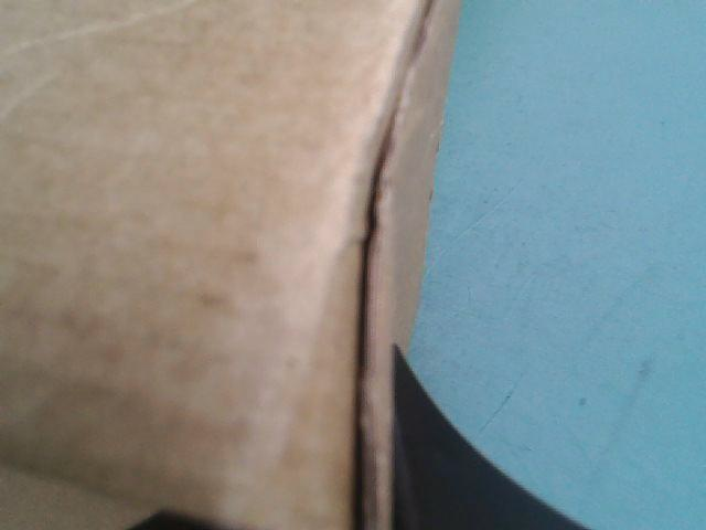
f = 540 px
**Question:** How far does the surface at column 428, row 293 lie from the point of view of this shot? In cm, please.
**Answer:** 29.4

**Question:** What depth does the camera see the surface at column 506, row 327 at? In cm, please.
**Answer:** 28.9

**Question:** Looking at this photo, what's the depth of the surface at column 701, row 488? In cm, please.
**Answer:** 26.8

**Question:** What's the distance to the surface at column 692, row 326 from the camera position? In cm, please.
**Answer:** 29.0

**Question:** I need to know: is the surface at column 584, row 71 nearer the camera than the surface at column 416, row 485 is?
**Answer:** No.

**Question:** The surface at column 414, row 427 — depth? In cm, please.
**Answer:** 8.4

